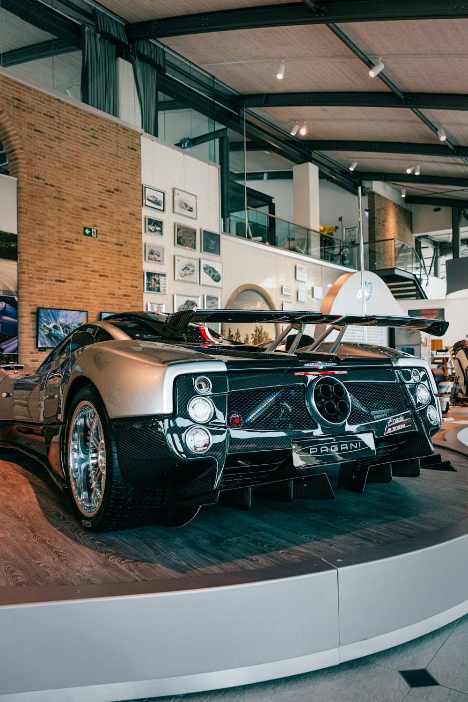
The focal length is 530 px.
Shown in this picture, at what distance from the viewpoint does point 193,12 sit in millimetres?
8844

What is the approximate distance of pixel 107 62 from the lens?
8938 millimetres

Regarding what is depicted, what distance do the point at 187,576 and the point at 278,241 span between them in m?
11.8

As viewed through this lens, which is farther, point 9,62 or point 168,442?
point 9,62

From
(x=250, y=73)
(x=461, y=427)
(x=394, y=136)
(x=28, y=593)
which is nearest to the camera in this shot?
(x=28, y=593)

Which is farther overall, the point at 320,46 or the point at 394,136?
the point at 394,136

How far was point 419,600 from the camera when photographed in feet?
5.31

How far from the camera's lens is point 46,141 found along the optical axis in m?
7.67

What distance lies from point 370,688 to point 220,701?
0.39 meters

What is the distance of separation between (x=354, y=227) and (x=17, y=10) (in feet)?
38.1

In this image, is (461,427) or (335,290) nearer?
(461,427)

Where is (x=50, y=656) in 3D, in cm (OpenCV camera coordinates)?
(-46, 77, 133)

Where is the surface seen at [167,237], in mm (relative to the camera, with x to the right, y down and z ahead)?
(-1210, -2083, 9648)

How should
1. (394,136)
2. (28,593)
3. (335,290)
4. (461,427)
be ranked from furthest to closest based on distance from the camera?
(394,136) → (335,290) → (461,427) → (28,593)

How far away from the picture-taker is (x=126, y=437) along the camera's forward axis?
1734 mm

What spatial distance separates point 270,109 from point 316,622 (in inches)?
530

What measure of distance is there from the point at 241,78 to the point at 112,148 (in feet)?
14.3

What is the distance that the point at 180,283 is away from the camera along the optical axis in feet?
32.3

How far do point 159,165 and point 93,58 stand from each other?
196 cm

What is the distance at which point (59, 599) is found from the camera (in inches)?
52.8

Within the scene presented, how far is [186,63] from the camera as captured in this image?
10.7 metres

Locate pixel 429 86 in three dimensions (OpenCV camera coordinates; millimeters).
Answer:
(3786, -5118, 10227)

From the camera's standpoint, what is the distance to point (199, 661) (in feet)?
4.52
